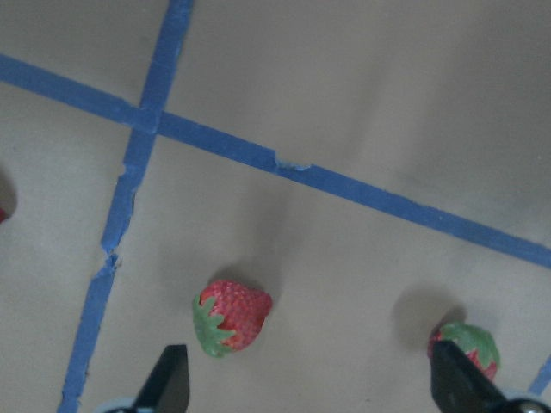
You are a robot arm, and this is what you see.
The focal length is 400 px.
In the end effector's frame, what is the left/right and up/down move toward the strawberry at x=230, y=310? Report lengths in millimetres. You point straight at the strawberry at x=230, y=310 after moving 32 millimetres left and 14 millimetres up.
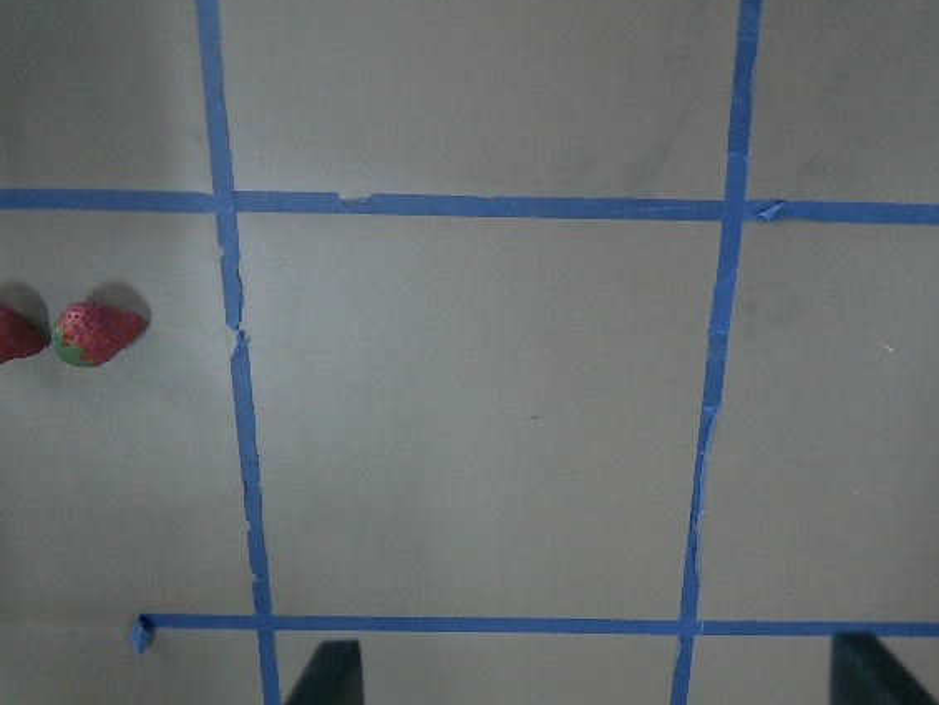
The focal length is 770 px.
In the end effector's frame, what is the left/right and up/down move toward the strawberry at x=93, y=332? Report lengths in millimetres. You point straight at the strawberry at x=93, y=332 after moving 220 millimetres left and 58 millimetres up.
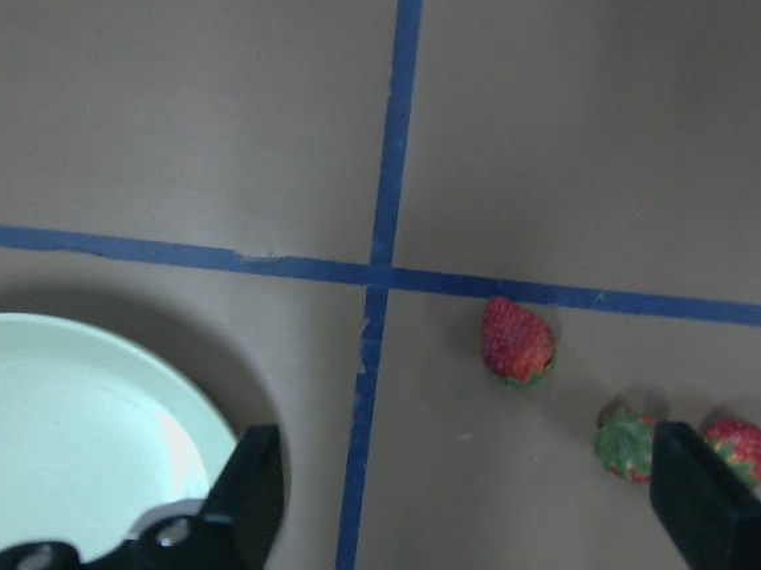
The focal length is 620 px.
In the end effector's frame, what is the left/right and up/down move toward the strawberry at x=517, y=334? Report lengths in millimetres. You point straight at the strawberry at x=517, y=334 after moving 27 millimetres right and 1 millimetre up.
